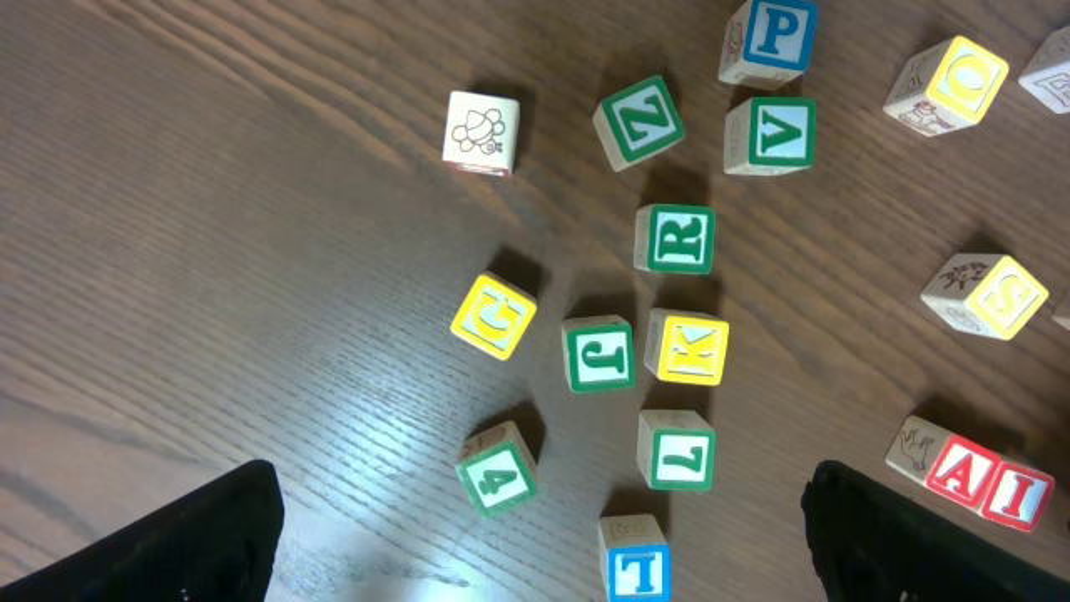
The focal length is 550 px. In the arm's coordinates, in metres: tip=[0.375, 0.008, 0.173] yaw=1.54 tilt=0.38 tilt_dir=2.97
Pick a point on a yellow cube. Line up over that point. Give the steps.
Yellow cube: at (495, 311)
Going straight down, the gripper lands at: (517, 349)
Gap right in the image ~ -0.011 m
Gap up in the image ~ 0.018 m
Image right, in the arm's axes = (cos(yaw), sin(yaw)) = (cos(1.54), sin(1.54)) = (0.031, 1.000)
Image up, in the arm's axes = (-sin(yaw), cos(yaw)) = (-1.000, 0.031)
Move = gap right * image right + gap up * image up = -0.011 * (0.031, 1.000) + 0.018 * (-1.000, 0.031) = (-0.018, -0.010) m
Goal = tip + move = (0.375, 0.008) + (-0.018, -0.010) = (0.357, -0.002) m
Length of the move = sqrt((-0.018)**2 + (-0.010)**2) = 0.021 m
Lined up to begin with (within 0.02 m)? 0.021 >= 0.02, so no
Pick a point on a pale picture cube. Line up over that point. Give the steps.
Pale picture cube: at (485, 116)
Going straight down, the gripper lands at: (517, 349)
Gap right in the image ~ -0.015 m
Gap up in the image ~ 0.104 m
Image right, in the arm's axes = (cos(yaw), sin(yaw)) = (cos(1.54), sin(1.54)) = (0.031, 1.000)
Image up, in the arm's axes = (-sin(yaw), cos(yaw)) = (-1.000, 0.031)
Move = gap right * image right + gap up * image up = -0.015 * (0.031, 1.000) + 0.104 * (-1.000, 0.031) = (-0.104, -0.012) m
Goal = tip + move = (0.375, 0.008) + (-0.104, -0.012) = (0.271, -0.004) m
Length of the move = sqrt((-0.104)**2 + (-0.012)**2) = 0.105 m
Lined up to begin with (within 0.02 m)? 0.105 >= 0.02, so no
